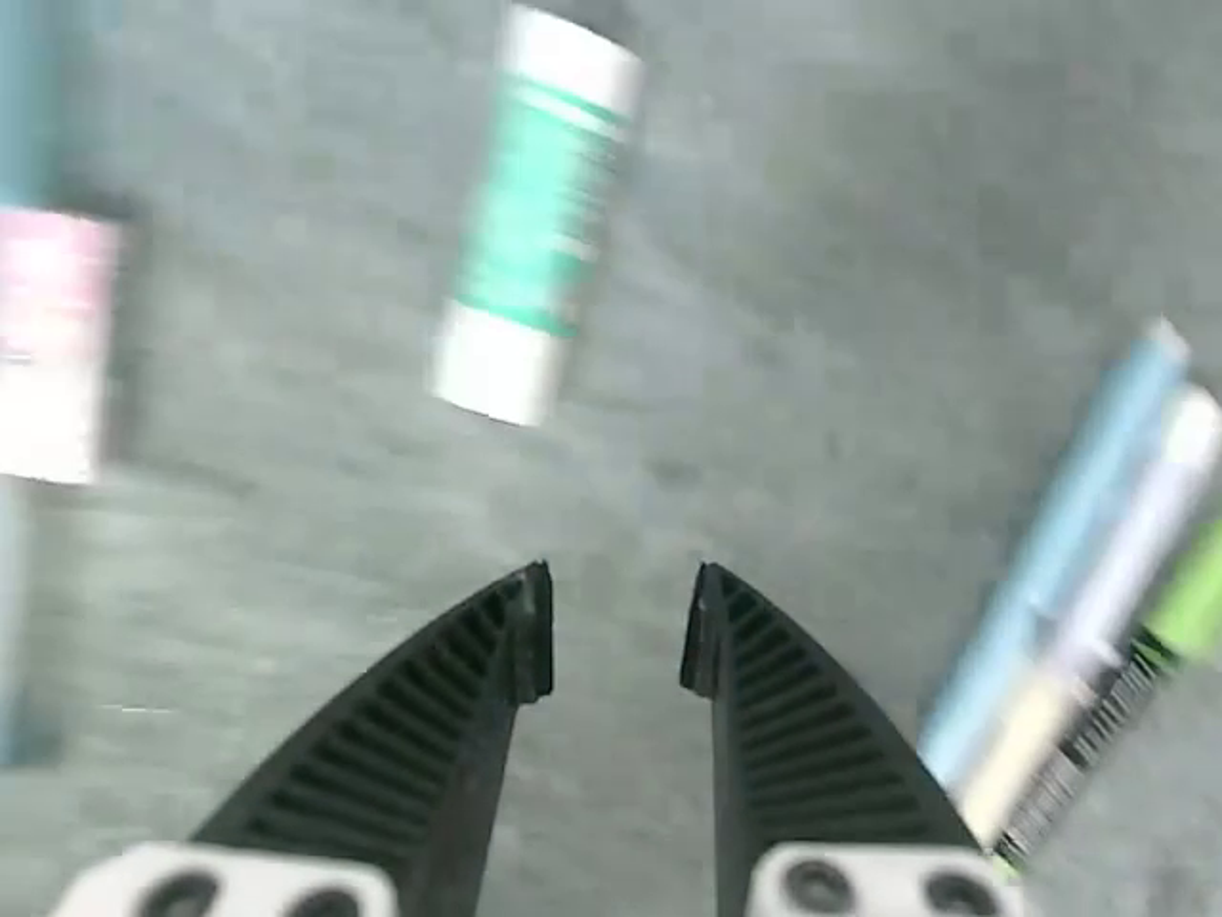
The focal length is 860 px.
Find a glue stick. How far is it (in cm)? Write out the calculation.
Pixel: (529, 237)
Edge pixels: (474, 205), (595, 230)
Span in pixels = sqrt((595 - 474)**2 + (230 - 205)**2) = 124 px
True span ~ 2.8 cm
Distance = focal length * true span / span in pixels = 860 * 2.8 / 124 = 19.4 cm
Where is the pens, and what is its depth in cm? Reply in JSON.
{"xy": [1091, 593], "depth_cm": 22.4}
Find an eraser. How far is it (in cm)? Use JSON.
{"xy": [52, 342], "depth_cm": 20.2}
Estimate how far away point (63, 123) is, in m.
0.190
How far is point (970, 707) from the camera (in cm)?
23.3
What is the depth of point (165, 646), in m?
0.223
